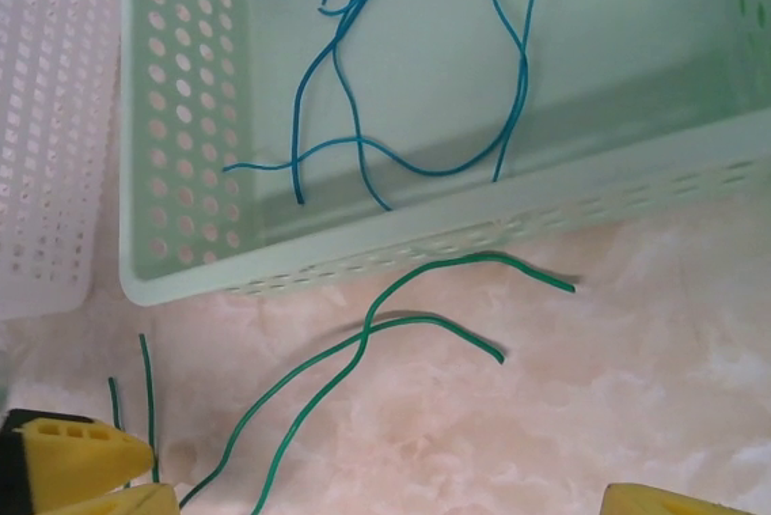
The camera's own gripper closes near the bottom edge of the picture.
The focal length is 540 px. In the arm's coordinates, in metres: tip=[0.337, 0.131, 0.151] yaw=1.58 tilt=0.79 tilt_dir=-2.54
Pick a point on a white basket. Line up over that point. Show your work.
White basket: at (35, 38)
Spot straight below the gripper: (558, 450)
Offset right in the picture ≈ -0.266 m
Offset up in the picture ≈ 0.230 m
Picture right, in the arm's axes = (cos(yaw), sin(yaw)) = (cos(1.58), sin(1.58)) = (-0.009, 1.000)
Picture up, in the arm's axes = (-sin(yaw), cos(yaw)) = (-1.000, -0.009)
Move = offset right · picture right + offset up · picture up = -0.266 · (-0.009, 1.000) + 0.230 · (-1.000, -0.009) = (-0.228, -0.268) m
New position = tip + move = (0.337, 0.131) + (-0.228, -0.268) = (0.109, -0.137) m
Length of the move = √((-0.228)² + (-0.268)²) = 0.352 m
Lined up before moving (within 0.02 m)? 0.352 ≥ 0.02, so no
